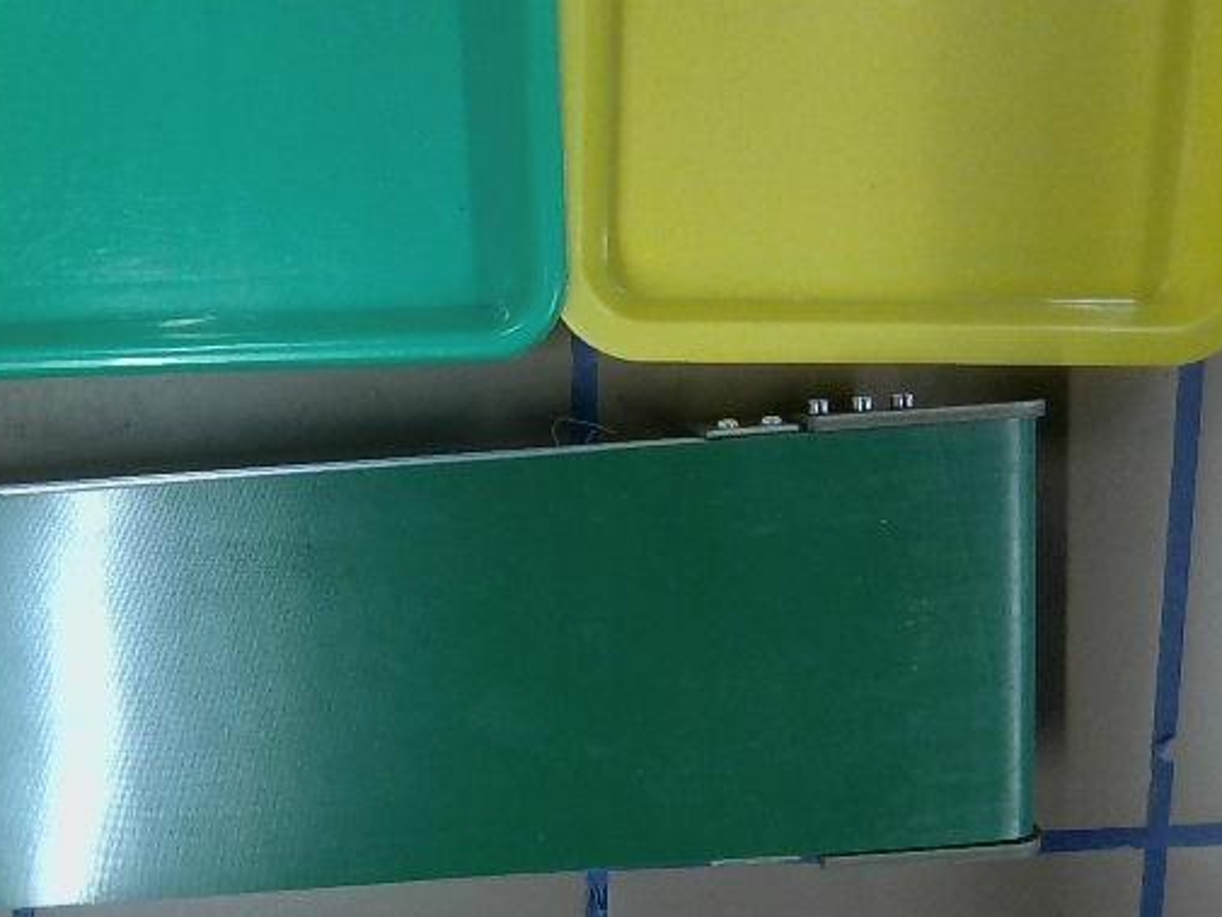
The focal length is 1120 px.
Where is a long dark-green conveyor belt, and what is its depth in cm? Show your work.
Pixel: (686, 649)
Edges: (393, 460), (420, 875)
Apparent size = sqrt((420 - 393)^2 + (875 - 460)^2) = 416 px
Physical size: about 15.0 cm
Depth = focal length * physical size / apparent size = 1120 * 15.0 / 416 = 40.4 cm
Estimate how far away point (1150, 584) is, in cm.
45.5
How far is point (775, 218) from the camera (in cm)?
42.4
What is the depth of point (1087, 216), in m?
0.424
